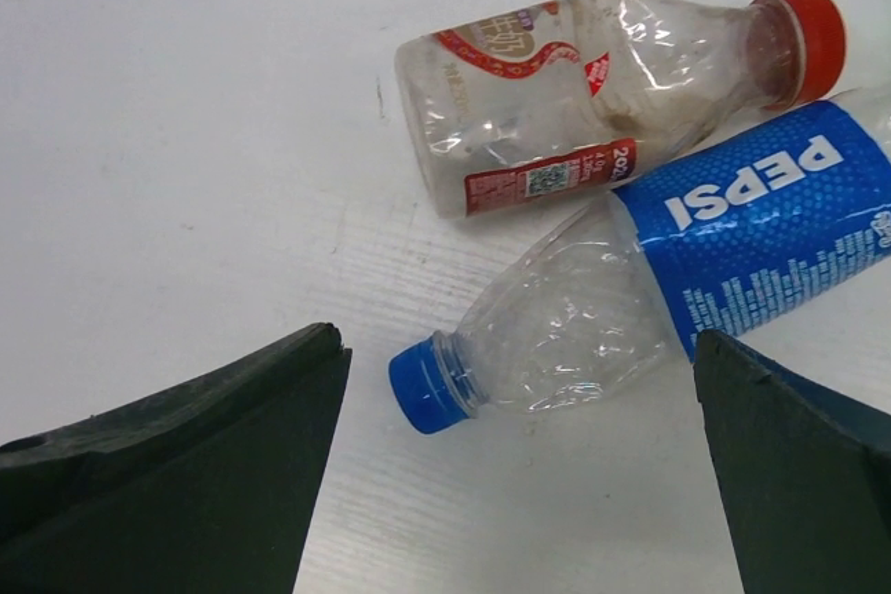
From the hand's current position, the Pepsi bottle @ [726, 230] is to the right.
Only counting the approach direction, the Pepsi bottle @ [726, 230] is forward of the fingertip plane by 4.1cm.
